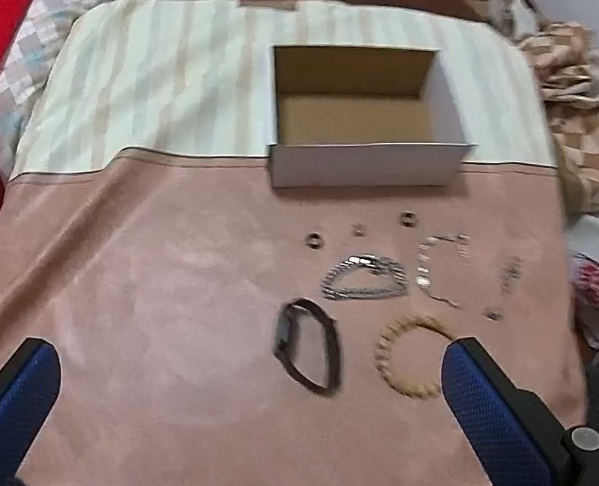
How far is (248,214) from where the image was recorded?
1.354ft

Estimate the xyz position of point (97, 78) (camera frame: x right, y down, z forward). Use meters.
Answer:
(-0.226, -0.185, 0.458)

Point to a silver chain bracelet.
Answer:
(363, 279)

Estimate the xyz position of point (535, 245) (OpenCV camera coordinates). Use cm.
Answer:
(24.0, 0.6, 42.4)

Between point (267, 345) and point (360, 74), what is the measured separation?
11.17 inches

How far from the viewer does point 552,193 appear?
1.477 ft

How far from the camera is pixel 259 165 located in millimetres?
433

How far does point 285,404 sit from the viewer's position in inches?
13.88

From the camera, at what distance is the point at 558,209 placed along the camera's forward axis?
44.3cm

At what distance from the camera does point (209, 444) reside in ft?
1.099

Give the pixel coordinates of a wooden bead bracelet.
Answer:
[408, 358]

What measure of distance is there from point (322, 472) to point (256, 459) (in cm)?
5.3

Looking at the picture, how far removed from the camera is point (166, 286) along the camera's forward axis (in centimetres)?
38.0

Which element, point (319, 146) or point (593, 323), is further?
point (593, 323)

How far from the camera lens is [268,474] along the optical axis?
0.330 meters

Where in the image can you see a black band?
(307, 354)

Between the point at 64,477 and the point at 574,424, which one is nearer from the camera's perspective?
the point at 64,477

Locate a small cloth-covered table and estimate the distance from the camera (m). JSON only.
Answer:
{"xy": [157, 298], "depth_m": 0.376}

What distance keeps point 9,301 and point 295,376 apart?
0.254 metres

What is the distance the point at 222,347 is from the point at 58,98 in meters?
0.330

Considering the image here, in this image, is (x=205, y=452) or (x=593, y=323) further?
(x=593, y=323)
